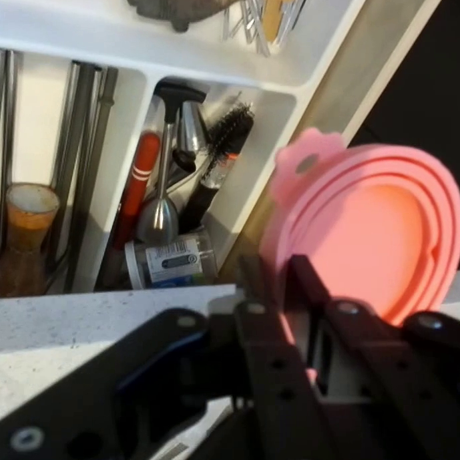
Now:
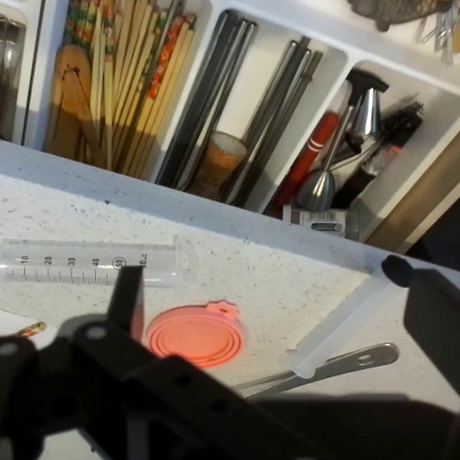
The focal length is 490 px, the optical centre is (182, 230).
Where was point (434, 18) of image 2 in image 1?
[237, 7]
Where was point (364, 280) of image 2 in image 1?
hidden
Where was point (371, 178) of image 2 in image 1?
[215, 192]
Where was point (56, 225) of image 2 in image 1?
out of view
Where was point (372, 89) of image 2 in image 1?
[187, 101]
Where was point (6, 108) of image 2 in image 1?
out of view
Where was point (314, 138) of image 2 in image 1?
[137, 166]
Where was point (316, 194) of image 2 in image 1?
[158, 227]
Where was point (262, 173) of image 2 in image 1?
[88, 217]
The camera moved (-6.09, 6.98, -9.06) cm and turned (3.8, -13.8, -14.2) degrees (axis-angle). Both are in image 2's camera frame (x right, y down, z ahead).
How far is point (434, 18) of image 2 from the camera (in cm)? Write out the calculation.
Match in image 1: (237, 7)
Lens distortion: small
With the camera's turn undone = (237, 7) rotated by (-3.8, 13.8, 14.2) degrees = (411, 67)
Shift in y = 67 - 18 = 49 px
Pixels from centre = 67 - 230 = -163 px
Depth = (focal length * move down - pixels from centre * move ahead) / shift = (490 * 6.98 - (-163) * (-9.06)) / 49 = (3420.2 - 1476.78) / 49 = 1943.42 / 49 = 39.7 cm
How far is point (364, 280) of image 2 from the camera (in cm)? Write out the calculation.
Match in image 1: hidden, so can't triangulate
Estimated depth ≈ 40.8 cm
